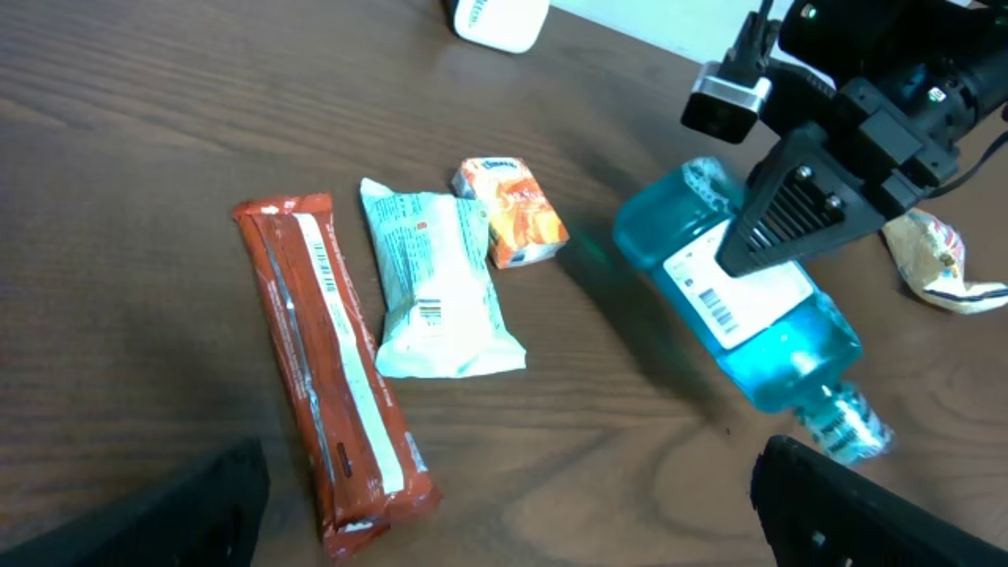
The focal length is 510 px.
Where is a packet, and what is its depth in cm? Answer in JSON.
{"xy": [449, 340], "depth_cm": 24.9}
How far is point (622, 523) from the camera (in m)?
0.273
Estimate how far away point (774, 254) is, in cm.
25.7
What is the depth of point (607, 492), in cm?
28.0
